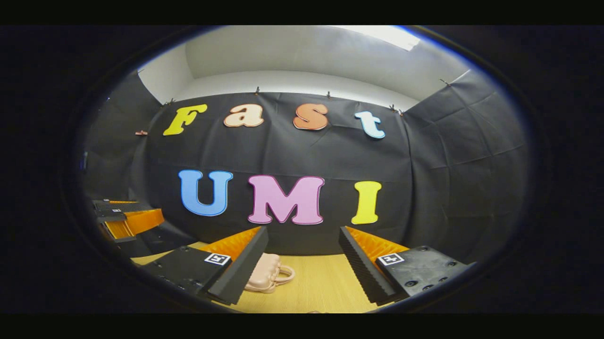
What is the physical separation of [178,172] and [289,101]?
33.34 inches

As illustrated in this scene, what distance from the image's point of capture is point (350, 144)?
0.83m

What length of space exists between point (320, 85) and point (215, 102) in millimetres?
1184

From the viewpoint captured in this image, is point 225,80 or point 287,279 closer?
point 287,279

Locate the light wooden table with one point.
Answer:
(321, 287)

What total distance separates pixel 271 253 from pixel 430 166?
1.19 metres

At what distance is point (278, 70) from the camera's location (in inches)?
56.31

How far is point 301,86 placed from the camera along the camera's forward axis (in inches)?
54.08

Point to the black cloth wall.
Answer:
(302, 155)

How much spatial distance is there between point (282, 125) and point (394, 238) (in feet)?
3.58

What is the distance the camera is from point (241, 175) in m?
0.72

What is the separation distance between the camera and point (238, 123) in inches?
30.26

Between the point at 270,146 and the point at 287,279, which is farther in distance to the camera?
the point at 270,146

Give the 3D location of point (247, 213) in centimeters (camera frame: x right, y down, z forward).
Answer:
(-27.8, 22.9, 68.6)

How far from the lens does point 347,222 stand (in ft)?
2.41

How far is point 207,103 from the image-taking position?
728 millimetres

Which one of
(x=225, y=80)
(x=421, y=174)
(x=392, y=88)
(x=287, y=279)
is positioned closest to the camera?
(x=287, y=279)

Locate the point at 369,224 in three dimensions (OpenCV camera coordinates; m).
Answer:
(0.387, 0.334, 0.750)

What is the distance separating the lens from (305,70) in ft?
5.09
